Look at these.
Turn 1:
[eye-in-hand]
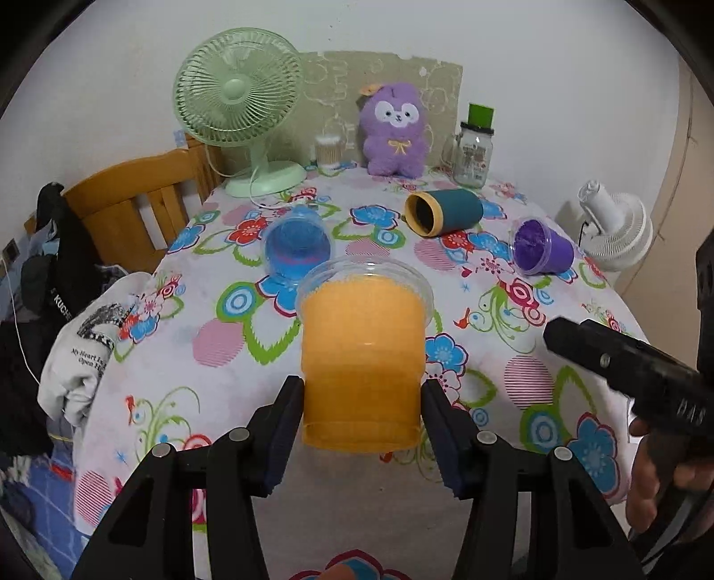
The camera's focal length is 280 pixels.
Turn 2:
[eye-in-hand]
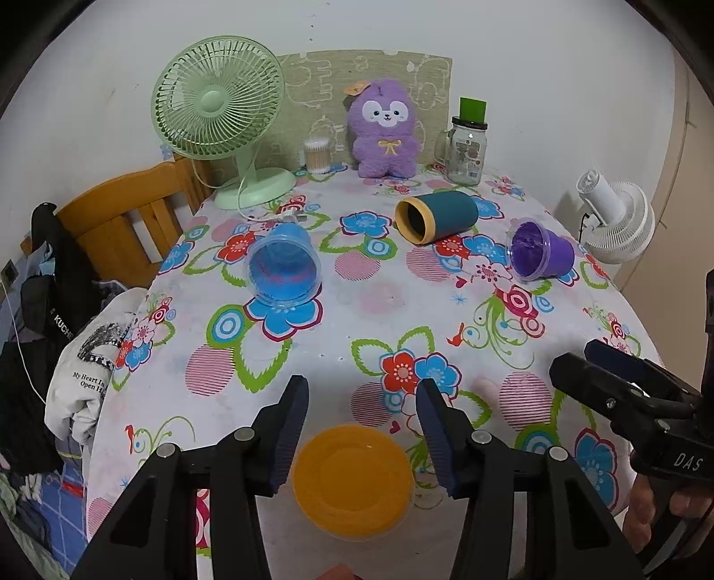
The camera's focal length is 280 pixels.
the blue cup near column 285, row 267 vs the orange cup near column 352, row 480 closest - the orange cup
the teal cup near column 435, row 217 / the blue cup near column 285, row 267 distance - 0.188 m
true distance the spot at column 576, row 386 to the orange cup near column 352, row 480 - 0.111 m
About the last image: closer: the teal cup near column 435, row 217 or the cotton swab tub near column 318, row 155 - the teal cup
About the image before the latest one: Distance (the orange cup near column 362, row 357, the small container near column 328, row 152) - 0.559 m
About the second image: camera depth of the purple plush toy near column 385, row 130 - 0.439 m
